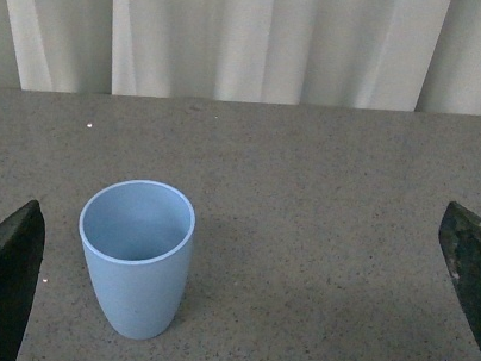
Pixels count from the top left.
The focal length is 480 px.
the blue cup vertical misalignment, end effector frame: 197 mm down
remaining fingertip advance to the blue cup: 213 mm
